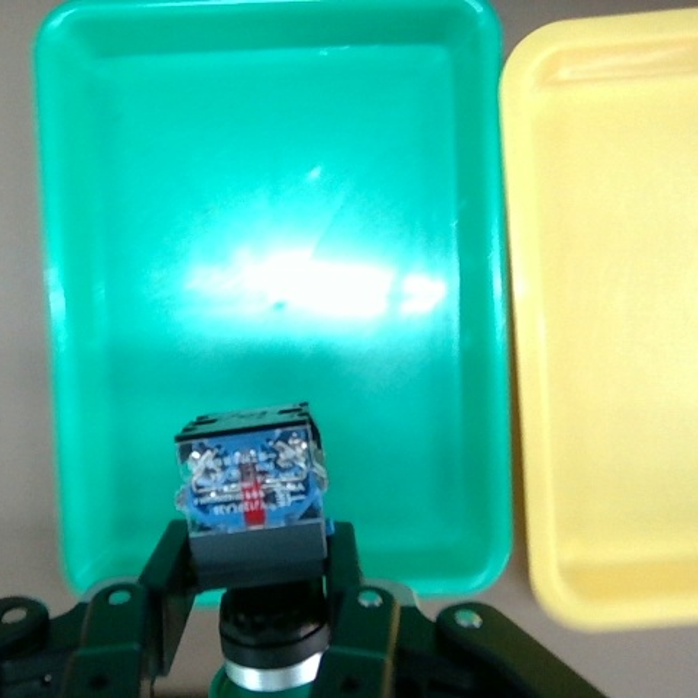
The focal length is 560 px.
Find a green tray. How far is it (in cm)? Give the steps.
Position in the image: (272, 188)
Endpoints: (49, 302), (507, 292)
Size in the image = √((507 − 49)² + (302 − 292)²) = 458 px
Physical size ≈ 24.9 cm
Distance = focal length × physical size ÷ size in the image = 560 × 24.9 ÷ 458 = 30.4 cm
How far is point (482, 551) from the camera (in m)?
0.322
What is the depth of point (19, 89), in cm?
32.3
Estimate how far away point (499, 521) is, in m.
0.315
